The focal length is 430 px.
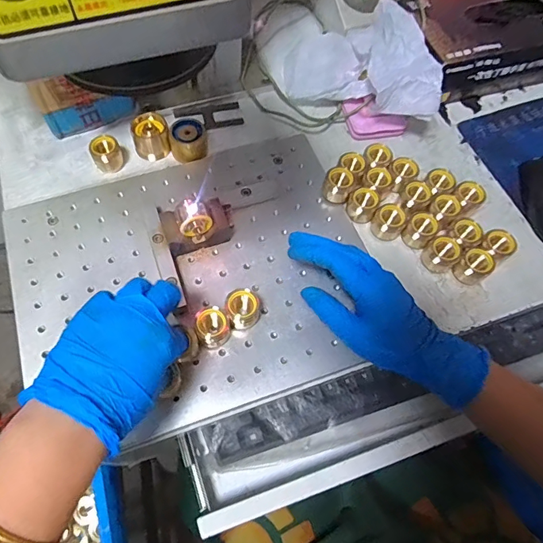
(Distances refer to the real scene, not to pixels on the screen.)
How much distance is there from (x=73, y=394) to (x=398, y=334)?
0.816ft

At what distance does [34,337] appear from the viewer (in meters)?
0.377

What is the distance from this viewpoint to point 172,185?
0.462m

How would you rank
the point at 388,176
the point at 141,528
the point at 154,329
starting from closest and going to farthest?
the point at 154,329 < the point at 388,176 < the point at 141,528

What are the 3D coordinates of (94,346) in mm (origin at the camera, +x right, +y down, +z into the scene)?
(-110, 47, 262)

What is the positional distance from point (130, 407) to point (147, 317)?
0.059m

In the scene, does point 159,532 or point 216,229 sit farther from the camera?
point 159,532

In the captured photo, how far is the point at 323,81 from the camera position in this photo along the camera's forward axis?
1.748ft

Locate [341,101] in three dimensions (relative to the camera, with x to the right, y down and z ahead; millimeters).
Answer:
(83, -204, 524)

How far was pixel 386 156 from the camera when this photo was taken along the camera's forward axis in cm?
47.9

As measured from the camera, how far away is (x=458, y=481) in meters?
0.504

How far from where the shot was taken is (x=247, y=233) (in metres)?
0.441

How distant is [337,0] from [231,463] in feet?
1.859

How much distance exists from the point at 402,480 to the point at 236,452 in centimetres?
20.1

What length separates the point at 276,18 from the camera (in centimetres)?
61.9

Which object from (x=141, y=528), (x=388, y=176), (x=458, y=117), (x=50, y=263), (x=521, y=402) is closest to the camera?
(x=521, y=402)

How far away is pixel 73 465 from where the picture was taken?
0.726 feet

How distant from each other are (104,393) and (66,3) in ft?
0.641

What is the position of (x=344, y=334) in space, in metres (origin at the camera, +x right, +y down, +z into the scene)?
(0.061, 0.054, 0.370)

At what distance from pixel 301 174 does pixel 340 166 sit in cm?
4.3

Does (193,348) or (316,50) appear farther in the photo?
(316,50)

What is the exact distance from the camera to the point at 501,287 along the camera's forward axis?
1.449 feet

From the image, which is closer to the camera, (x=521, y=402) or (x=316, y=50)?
(x=521, y=402)
